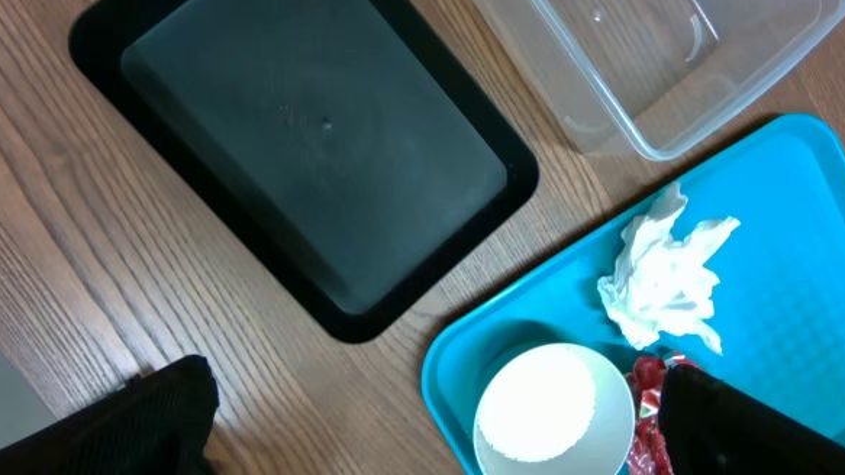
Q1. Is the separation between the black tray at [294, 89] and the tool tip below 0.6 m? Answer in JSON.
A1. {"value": true}

